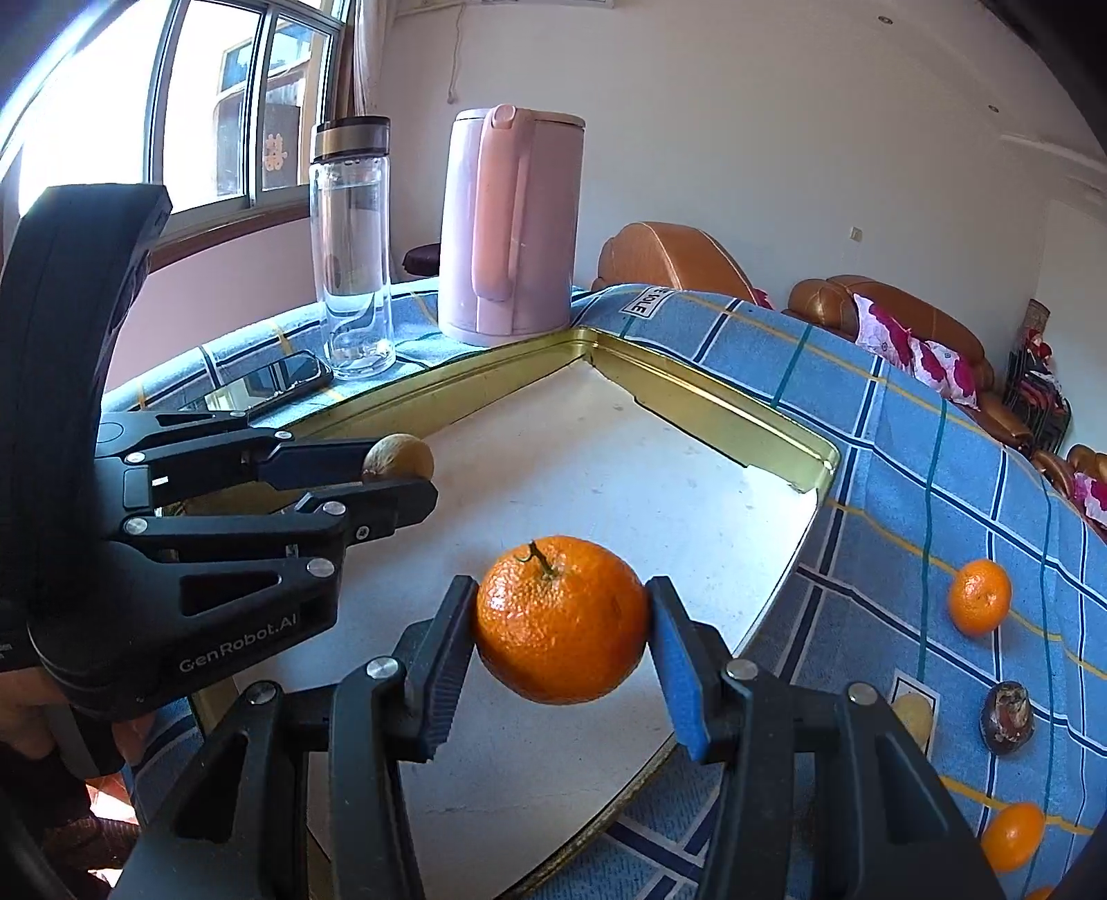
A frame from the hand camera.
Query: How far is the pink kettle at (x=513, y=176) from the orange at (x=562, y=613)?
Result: 11.3 inches.
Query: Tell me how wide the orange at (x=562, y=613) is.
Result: 1.7 inches.
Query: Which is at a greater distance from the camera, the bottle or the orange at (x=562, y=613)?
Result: The bottle.
